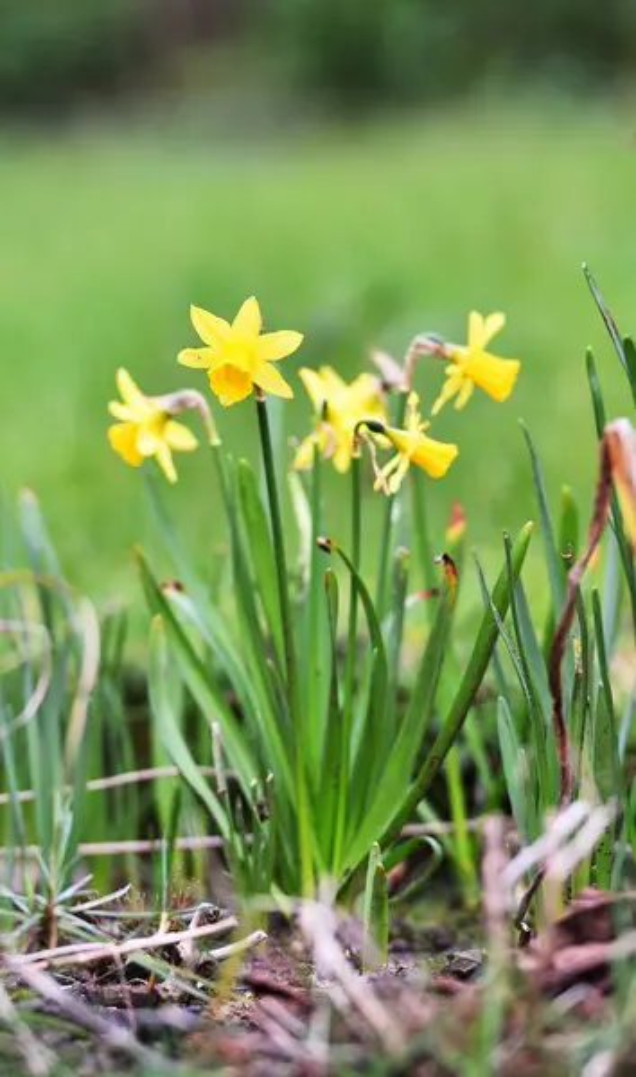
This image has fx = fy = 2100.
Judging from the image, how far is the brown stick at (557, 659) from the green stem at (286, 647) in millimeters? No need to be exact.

174mm

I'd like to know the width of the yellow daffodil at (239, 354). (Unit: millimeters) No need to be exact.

44mm

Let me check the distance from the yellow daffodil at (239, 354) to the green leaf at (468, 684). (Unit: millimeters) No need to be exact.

147mm

